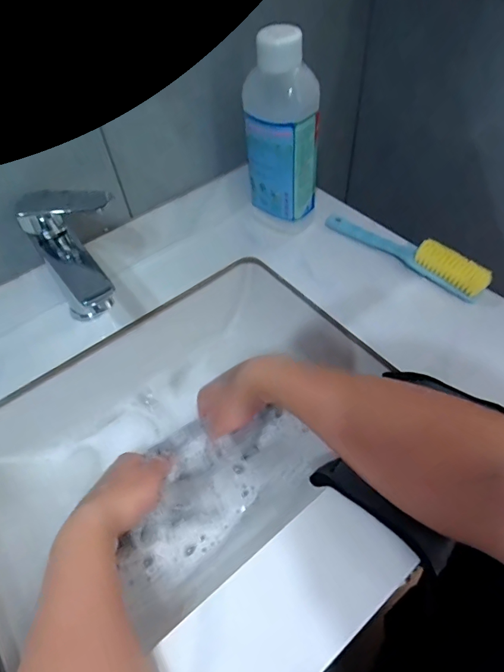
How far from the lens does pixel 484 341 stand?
468 mm

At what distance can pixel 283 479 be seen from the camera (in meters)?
0.459

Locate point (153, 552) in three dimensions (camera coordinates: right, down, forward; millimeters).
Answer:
(-99, 218, 416)

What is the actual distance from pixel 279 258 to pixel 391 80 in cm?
35.0

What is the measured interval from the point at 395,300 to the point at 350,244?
0.381 feet

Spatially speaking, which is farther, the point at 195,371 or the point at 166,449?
the point at 195,371

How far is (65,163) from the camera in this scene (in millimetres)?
486

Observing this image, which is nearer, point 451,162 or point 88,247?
point 88,247

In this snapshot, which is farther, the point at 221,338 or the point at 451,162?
the point at 451,162

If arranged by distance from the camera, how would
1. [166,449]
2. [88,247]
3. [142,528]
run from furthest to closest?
[88,247], [166,449], [142,528]

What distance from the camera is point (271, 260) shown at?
58.3 cm

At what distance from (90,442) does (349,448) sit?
0.357m

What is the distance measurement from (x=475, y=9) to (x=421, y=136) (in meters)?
0.183

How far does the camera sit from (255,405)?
434mm

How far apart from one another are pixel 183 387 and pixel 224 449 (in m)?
0.142

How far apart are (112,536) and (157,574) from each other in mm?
76

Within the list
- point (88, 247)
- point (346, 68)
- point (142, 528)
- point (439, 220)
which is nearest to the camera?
point (142, 528)

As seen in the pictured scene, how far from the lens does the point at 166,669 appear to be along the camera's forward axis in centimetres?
30.9

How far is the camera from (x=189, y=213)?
1.980 ft

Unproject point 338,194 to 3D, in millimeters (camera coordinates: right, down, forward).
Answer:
(171, -280, 820)

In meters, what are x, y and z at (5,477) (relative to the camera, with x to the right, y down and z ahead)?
(-0.288, 0.165, 0.483)

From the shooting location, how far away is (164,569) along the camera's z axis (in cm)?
40.9

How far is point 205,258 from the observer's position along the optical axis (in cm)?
59.5
